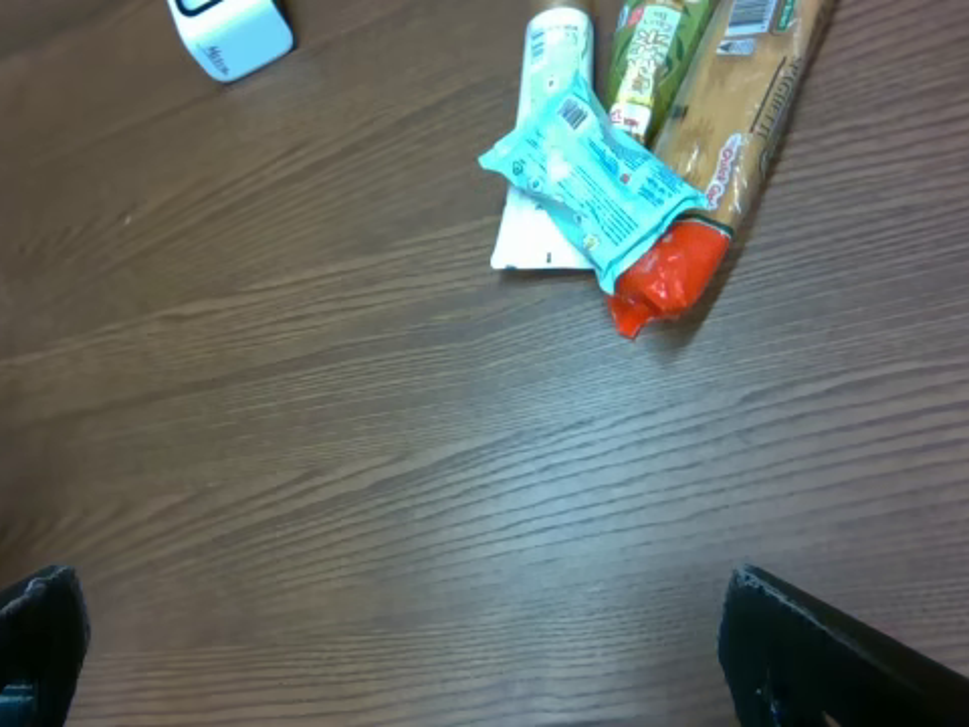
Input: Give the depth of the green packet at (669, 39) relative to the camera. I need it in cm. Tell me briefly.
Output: About 42 cm.
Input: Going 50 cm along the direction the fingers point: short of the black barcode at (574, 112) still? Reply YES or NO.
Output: NO
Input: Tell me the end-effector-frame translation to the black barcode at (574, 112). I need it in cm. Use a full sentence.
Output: Move the gripper 11 cm right, 4 cm up and 37 cm forward.
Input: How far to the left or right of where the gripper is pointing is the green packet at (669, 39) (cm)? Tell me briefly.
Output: Approximately 17 cm right.
